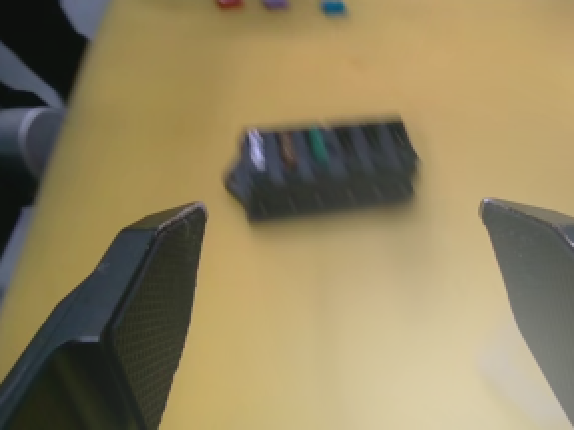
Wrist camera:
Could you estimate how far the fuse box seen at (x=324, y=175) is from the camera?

It's 20.2 cm away.

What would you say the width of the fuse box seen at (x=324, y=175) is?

Around 4.5 cm, I'd say.

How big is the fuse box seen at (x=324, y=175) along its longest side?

Maybe 10.3 cm.

